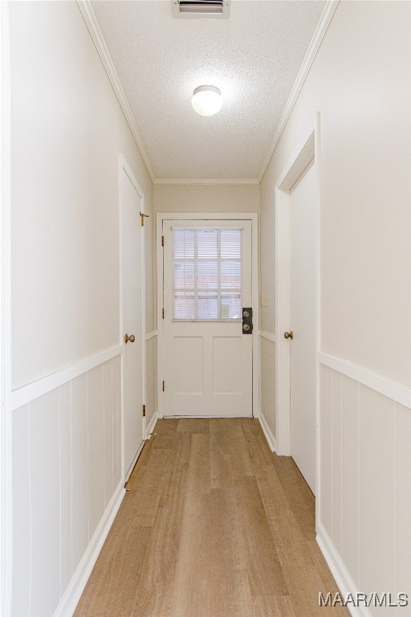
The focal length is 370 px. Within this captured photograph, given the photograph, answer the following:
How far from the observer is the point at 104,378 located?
1.84 meters

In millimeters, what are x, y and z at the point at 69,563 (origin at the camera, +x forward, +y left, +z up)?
(1332, 484, -906)

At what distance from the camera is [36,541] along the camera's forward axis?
42.8 inches

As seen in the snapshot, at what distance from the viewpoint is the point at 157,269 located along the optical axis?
371cm

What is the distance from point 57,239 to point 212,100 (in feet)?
4.44

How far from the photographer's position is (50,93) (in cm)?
122

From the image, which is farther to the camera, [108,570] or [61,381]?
[108,570]

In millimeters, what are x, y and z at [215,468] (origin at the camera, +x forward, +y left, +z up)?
(2520, -67, -1077)

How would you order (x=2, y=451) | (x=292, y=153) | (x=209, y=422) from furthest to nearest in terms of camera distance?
(x=209, y=422), (x=292, y=153), (x=2, y=451)

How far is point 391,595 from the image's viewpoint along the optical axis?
1050mm

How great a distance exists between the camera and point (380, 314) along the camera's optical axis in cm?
113

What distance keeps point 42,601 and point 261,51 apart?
2386 mm

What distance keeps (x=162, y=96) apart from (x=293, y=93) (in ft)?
2.52

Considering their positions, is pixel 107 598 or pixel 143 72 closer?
pixel 107 598

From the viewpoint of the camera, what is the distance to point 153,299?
12.0 ft

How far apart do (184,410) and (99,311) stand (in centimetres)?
222

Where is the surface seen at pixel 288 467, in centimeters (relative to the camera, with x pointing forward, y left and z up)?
(255, -57, -108)

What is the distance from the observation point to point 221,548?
5.50ft

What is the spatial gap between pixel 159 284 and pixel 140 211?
930 mm

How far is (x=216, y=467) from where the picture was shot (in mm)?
2533

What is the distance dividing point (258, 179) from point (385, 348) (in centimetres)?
290

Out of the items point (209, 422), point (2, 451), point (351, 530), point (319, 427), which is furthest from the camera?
point (209, 422)

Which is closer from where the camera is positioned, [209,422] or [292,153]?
[292,153]
